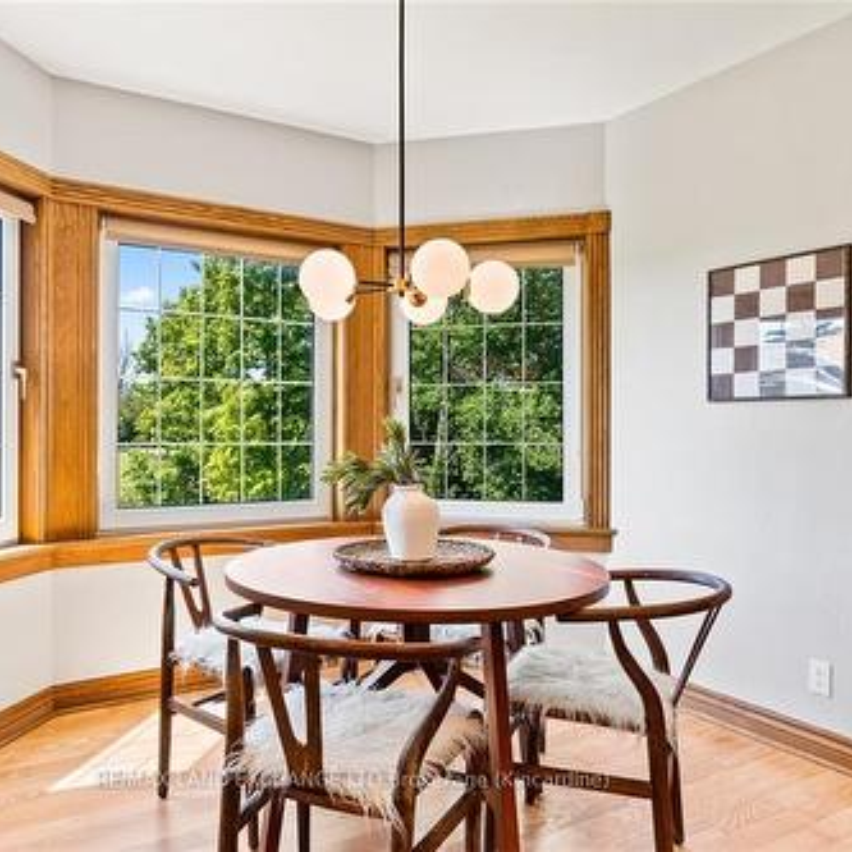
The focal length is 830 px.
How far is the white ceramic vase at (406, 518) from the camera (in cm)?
221.7
